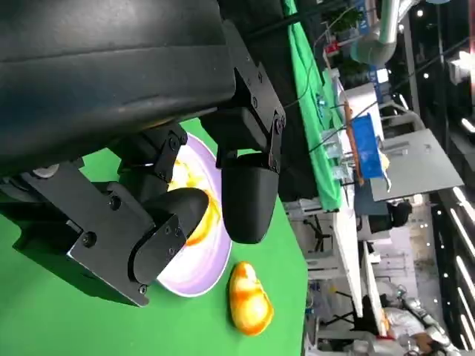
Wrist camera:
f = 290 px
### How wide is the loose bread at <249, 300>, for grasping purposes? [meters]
Approx. 0.058 meters.

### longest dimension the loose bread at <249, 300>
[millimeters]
Approx. 95 millimeters.

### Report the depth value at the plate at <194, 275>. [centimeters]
Approx. 36.2 centimeters.

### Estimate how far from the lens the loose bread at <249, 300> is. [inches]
Approx. 16.2 inches.

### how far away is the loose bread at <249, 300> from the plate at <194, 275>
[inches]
Approx. 3.9 inches.

